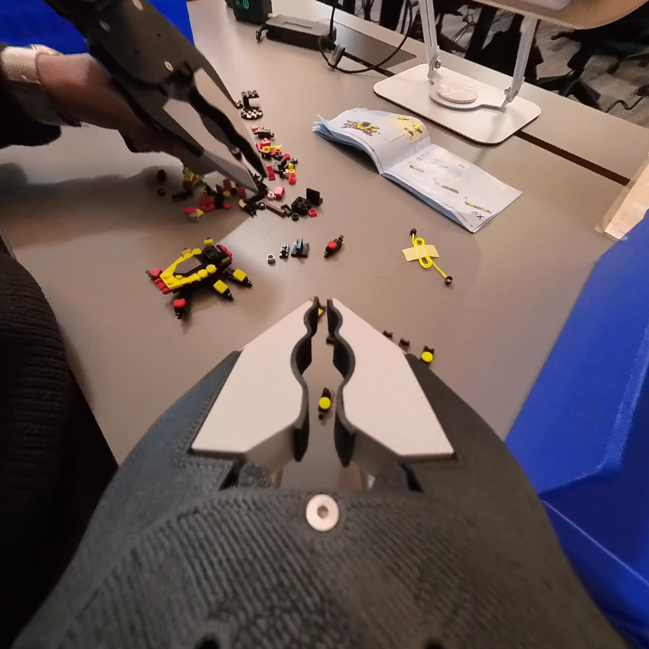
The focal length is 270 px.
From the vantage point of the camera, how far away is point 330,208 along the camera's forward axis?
30.1cm

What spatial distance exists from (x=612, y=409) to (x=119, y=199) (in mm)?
422

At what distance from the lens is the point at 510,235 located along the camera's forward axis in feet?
0.946

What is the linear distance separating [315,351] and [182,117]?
237 millimetres

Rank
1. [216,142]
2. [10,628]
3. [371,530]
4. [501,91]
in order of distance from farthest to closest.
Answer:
[501,91] → [216,142] → [10,628] → [371,530]

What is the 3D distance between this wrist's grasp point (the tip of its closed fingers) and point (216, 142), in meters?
0.219

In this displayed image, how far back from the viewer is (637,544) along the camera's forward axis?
0.160 meters

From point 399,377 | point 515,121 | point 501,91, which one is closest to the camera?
point 399,377

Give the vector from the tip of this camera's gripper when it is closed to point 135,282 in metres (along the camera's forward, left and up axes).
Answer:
(0.092, 0.170, 0.023)

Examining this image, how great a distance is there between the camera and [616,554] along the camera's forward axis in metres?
0.158

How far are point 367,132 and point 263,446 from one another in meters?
0.393

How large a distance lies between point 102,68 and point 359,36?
555 mm

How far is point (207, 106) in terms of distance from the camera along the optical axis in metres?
0.259

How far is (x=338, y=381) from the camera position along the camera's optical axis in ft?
0.677

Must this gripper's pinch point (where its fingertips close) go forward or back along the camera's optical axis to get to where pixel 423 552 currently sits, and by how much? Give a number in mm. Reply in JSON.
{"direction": "back", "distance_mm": 108}

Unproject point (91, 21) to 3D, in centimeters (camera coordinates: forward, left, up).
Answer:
(19.6, 16.8, 21.8)

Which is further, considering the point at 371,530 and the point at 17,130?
the point at 17,130

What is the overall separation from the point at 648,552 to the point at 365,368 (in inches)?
8.76

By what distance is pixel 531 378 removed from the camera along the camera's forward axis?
0.694 ft

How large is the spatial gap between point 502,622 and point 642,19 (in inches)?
95.54

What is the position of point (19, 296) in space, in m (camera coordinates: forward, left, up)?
(0.183, 0.205, 0.018)

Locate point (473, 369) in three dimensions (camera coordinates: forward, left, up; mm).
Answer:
(214, -117, -35)

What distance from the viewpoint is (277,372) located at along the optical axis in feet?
0.282

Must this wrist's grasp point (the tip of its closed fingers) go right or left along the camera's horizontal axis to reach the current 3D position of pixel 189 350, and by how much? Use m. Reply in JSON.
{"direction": "left", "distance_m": 0.107}

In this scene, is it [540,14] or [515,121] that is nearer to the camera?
[540,14]

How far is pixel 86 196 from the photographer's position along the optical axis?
0.299 m

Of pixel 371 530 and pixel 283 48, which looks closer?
pixel 371 530
